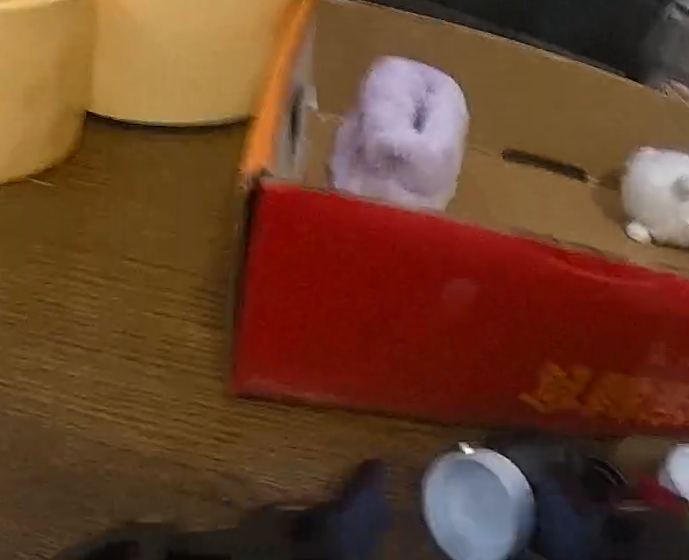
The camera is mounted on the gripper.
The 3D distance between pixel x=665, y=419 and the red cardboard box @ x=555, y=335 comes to 61 mm.
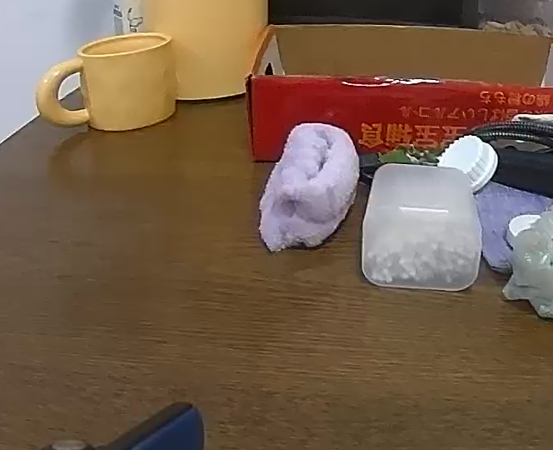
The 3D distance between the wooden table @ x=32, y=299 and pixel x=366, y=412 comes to 212 mm.
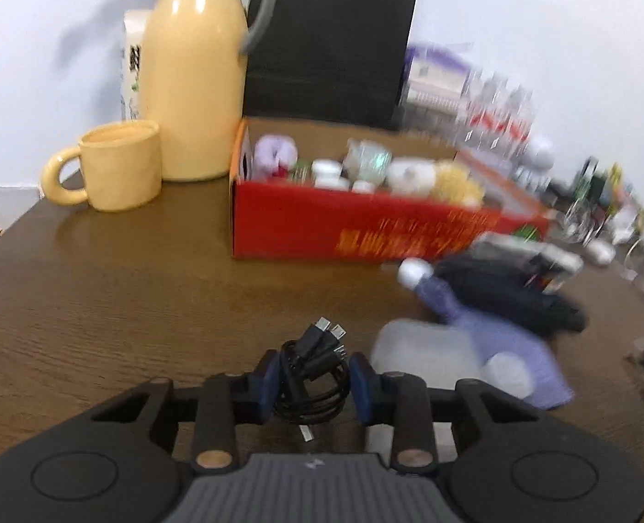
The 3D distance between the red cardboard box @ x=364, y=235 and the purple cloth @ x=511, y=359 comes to 156 mm.
